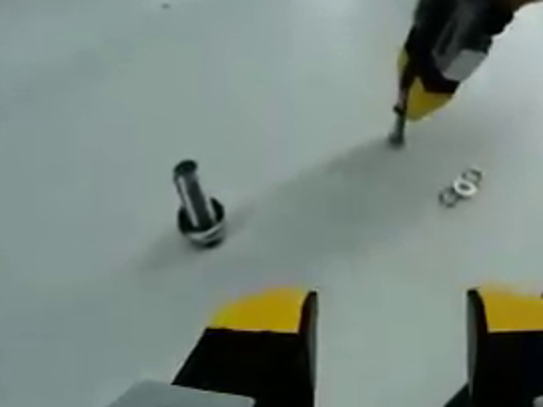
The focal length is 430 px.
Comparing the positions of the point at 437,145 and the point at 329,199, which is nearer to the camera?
the point at 329,199

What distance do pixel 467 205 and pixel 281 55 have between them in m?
0.27

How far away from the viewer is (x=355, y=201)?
1.075 ft

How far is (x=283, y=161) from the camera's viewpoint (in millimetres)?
360

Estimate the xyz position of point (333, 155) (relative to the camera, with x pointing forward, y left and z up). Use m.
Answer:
(0.360, -0.053, 0.041)

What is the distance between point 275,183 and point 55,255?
195 millimetres

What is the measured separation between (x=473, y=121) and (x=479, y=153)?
0.150 ft

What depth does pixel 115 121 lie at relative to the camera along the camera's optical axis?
407 millimetres

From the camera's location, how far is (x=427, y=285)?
0.904 ft

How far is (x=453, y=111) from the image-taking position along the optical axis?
0.39 meters

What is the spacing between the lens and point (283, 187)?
0.34 m

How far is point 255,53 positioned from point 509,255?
349mm

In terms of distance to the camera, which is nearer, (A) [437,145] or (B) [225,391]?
(B) [225,391]

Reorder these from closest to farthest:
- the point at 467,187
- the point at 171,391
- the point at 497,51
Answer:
the point at 171,391
the point at 467,187
the point at 497,51

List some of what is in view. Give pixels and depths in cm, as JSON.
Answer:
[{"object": "table", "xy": [77, 55], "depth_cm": 49.7}]

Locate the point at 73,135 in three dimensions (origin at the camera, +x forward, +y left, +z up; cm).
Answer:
(39.9, 20.6, 5.6)

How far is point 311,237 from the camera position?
1.017 feet

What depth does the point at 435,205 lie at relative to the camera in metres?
0.32
